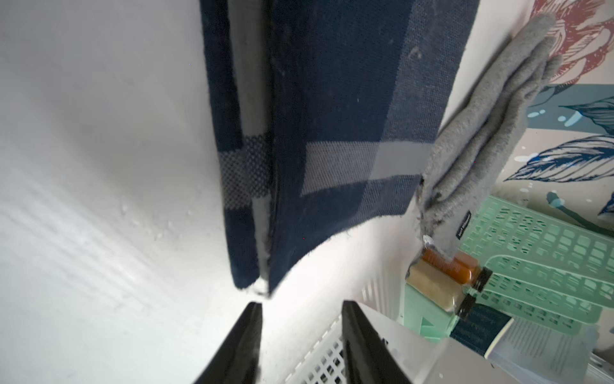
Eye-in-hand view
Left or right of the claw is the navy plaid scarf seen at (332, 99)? right
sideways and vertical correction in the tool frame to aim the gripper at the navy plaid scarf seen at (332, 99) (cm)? right: 1.5 and up: 7.5
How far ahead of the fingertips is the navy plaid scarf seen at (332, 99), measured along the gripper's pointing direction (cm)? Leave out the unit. 6.2
